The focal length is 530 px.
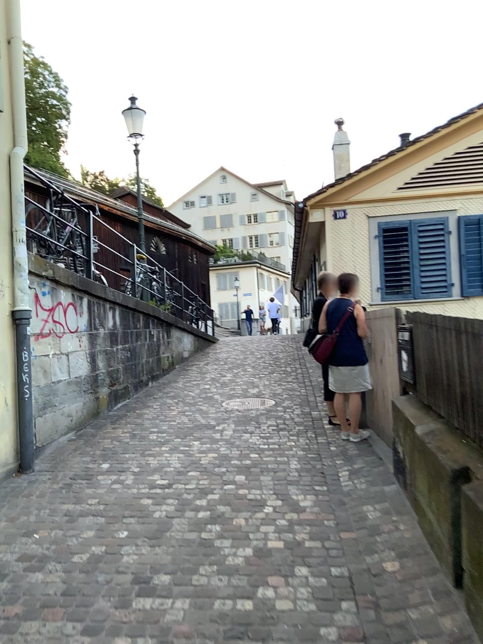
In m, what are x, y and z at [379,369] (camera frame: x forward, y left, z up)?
(4.52, -1.18, -0.46)

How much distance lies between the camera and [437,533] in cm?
264

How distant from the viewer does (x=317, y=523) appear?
3301 millimetres

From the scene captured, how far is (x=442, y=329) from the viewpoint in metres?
2.88

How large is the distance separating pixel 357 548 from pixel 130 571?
48.4 inches

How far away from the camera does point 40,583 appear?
2689mm

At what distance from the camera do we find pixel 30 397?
4.66 meters

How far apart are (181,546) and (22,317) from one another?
249cm

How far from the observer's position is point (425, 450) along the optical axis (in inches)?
112

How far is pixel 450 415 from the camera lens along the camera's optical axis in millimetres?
2879

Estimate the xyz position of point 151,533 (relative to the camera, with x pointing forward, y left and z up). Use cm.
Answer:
(323, 54, -132)

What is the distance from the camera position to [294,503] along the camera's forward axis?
3627 mm

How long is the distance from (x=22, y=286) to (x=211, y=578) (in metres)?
2.97

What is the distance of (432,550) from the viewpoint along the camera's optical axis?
2.77 metres

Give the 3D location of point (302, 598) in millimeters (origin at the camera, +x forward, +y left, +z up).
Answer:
(2529, -291, -1343)
